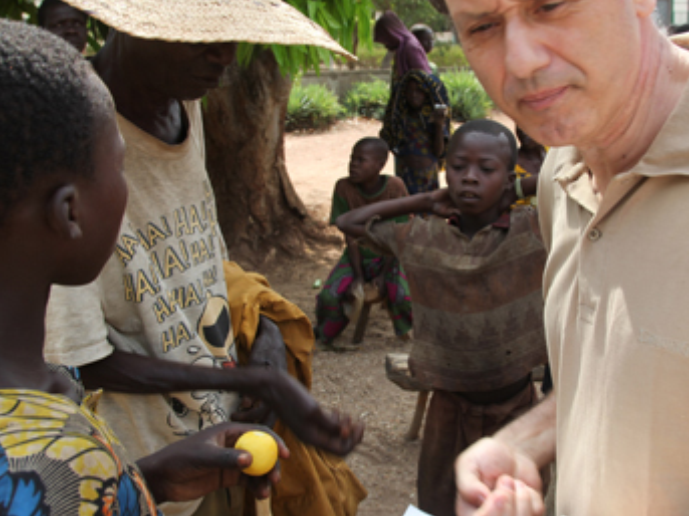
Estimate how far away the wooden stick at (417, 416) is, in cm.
461.3
